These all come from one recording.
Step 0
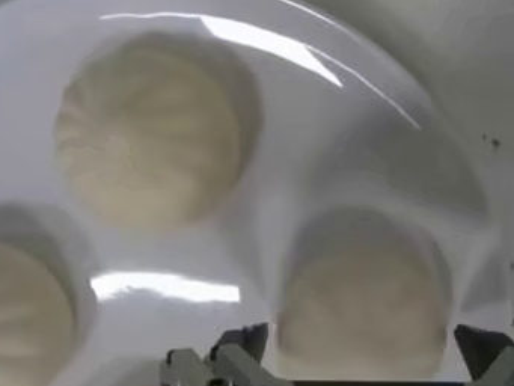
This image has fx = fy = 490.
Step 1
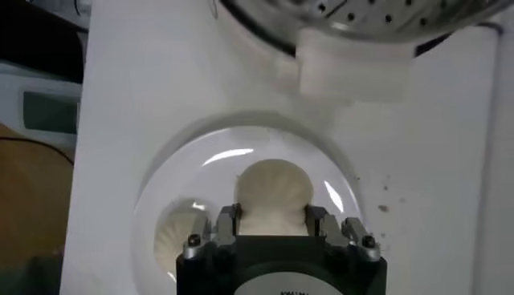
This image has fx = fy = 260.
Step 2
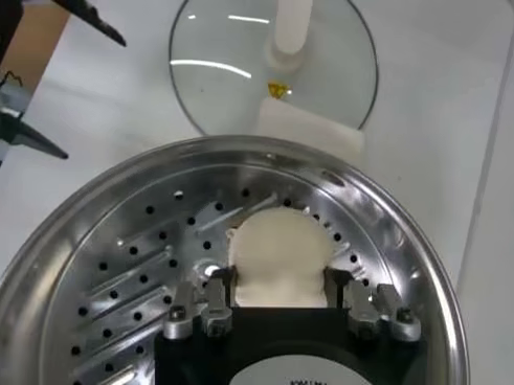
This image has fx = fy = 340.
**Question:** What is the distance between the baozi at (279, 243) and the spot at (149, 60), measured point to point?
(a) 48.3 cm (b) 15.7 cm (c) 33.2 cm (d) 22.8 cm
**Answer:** (c)

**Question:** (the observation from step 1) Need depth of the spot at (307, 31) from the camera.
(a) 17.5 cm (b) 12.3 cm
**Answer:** (a)

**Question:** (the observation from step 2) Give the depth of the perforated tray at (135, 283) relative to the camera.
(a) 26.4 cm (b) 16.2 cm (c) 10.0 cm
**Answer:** (a)

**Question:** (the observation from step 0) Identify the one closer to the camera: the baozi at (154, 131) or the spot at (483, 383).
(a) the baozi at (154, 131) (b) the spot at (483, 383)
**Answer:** (b)

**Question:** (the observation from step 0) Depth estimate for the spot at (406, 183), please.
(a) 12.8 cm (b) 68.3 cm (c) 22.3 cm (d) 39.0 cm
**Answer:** (c)

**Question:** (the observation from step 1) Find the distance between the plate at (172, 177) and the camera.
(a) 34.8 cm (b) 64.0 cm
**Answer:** (a)

